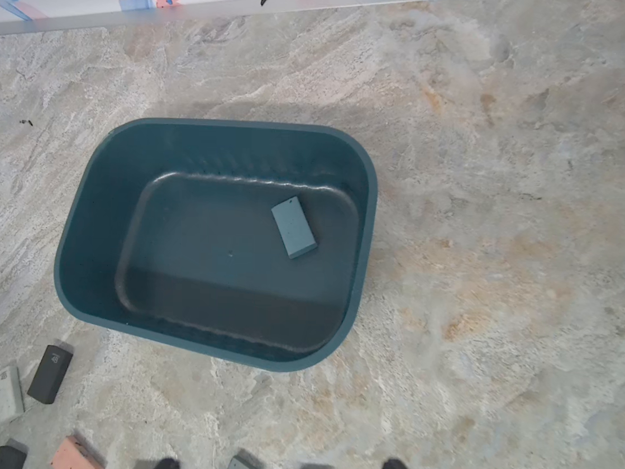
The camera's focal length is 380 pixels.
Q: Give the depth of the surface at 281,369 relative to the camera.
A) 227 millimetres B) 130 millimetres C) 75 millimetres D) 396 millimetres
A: A)
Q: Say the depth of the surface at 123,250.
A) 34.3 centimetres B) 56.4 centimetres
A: A)
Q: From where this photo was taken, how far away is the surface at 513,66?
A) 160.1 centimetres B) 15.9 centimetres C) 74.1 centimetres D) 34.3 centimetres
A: D)
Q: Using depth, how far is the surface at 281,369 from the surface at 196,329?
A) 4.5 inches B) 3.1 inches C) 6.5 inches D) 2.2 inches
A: A)
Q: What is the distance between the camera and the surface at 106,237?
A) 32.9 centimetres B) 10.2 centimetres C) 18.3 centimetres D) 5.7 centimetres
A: A)
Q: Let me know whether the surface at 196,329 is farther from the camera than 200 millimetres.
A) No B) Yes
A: B)
